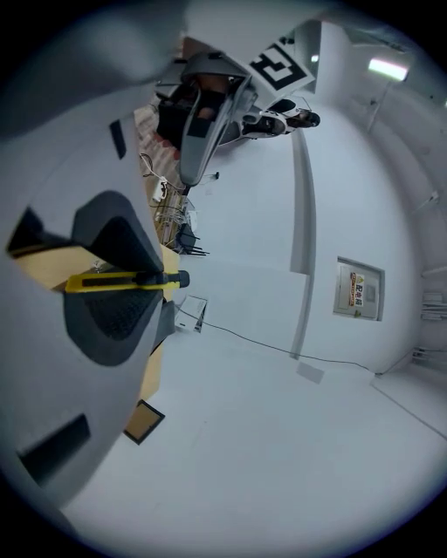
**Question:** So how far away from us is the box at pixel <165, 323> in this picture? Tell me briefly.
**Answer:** Roughly 0.340 metres from the viewpoint.

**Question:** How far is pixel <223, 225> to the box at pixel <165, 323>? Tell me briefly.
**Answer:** Approximately 1.105 metres.

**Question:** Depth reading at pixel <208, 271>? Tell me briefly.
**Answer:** 1.098 metres.

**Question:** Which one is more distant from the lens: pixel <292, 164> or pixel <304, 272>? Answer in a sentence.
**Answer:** Pixel <292, 164>, it's more distant.

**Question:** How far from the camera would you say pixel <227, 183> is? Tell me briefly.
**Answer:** Maybe 1.315 metres.

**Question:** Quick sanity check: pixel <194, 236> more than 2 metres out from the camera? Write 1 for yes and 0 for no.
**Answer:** 0

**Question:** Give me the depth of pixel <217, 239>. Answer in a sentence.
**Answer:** The camera is 1.210 metres from pixel <217, 239>.

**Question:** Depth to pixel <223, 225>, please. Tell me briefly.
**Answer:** 1.222 metres.

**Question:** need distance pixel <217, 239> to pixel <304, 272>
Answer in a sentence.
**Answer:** I'd say 0.846 metres.

